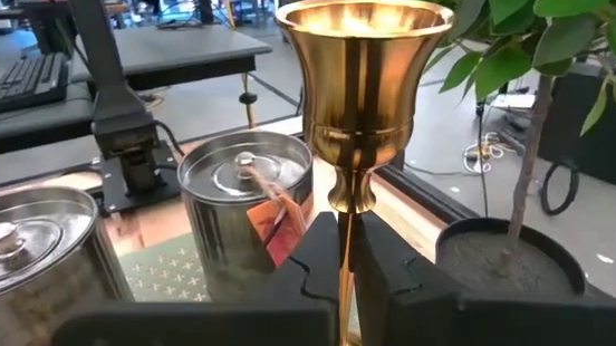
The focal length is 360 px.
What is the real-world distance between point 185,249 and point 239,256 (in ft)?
0.959

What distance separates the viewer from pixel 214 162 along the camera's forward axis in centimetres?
19.0

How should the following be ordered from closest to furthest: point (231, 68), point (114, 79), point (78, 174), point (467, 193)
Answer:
point (114, 79) → point (78, 174) → point (231, 68) → point (467, 193)

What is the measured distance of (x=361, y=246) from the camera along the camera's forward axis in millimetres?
84

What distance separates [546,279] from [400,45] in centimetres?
31.9

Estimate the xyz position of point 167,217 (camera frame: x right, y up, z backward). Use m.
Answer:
(-0.198, -0.062, -0.511)

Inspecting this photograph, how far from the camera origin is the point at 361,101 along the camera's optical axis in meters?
0.079

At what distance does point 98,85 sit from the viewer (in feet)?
1.580

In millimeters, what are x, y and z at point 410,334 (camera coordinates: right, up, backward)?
(16, -25, -56)

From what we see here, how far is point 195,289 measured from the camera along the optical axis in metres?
0.394

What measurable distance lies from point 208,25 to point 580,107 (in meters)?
2.168

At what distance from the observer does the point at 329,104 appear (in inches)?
3.24

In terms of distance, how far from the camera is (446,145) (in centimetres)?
263.9

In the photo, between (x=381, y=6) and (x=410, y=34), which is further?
(x=381, y=6)

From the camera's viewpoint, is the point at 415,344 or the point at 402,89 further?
the point at 402,89

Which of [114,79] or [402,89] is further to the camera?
[114,79]

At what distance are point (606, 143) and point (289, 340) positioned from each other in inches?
106.20

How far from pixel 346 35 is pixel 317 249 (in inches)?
1.78

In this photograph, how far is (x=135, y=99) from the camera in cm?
50.6

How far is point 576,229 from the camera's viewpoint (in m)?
1.829

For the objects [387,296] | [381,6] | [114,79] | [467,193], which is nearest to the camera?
[387,296]

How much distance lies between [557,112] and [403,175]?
210.5 cm

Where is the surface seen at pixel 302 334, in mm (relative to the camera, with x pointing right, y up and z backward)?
(0, -16, -36)
